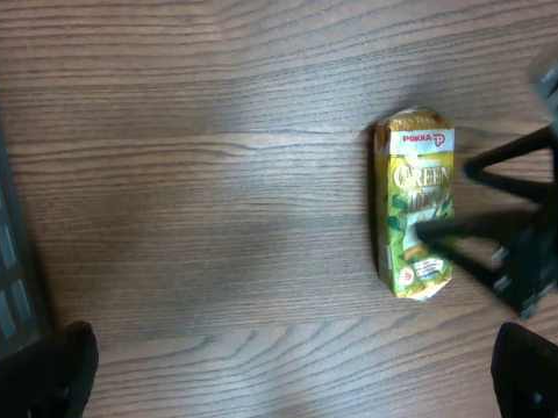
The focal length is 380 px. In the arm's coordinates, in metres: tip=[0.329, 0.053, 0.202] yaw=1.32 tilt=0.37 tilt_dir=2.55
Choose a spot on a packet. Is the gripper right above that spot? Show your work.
Packet: pixel (415, 135)
Going straight down, the gripper lands at: (254, 222)
Gap right in the image ≈ 0.110 m
Gap up in the image ≈ 0.067 m
Image right, in the arm's axes = (cos(yaw), sin(yaw)) = (cos(1.32), sin(1.32)) = (0.248, 0.969)
Image up, in the arm's axes = (-sin(yaw), cos(yaw)) = (-0.969, 0.248)
Move = gap right * image right + gap up * image up = 0.110 * (0.248, 0.969) + 0.067 * (-0.969, 0.248) = (-0.038, 0.123) m
Target = tip + move = (0.329, 0.053) + (-0.038, 0.123) = (0.291, 0.176) m
Length of the move = sqrt((-0.038)^2 + 0.123^2) = 0.129 m
Lined up (within 0.02 m)? 0.129 >= 0.02, so no
